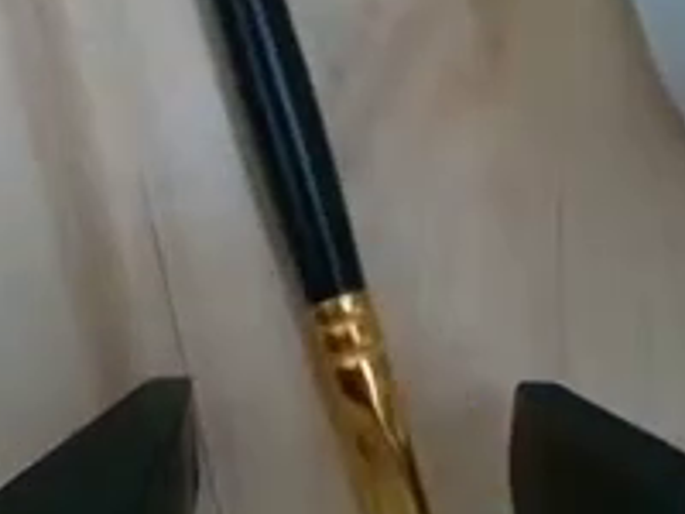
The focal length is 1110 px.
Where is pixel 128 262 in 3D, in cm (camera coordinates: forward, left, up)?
(10.8, 2.1, -0.1)

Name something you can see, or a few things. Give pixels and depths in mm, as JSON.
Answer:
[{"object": "gold-ferruled paintbrush", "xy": [299, 214], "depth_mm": 110}]

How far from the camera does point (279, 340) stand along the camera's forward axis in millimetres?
111

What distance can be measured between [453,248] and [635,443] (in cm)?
3.1

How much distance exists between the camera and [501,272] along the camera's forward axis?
0.117 metres

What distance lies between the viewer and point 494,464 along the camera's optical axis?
11.6 cm

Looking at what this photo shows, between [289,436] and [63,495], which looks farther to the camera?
[289,436]

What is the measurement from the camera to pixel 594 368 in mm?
119

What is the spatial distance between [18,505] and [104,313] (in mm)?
34

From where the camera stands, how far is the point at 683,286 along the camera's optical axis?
0.400 feet

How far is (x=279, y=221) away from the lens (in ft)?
0.366

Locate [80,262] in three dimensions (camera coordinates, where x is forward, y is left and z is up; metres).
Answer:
(0.107, 0.026, -0.001)

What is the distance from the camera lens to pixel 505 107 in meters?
0.118

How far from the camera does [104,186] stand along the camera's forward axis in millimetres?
108

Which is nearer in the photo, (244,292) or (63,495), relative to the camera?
(63,495)

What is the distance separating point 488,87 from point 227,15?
0.028 meters
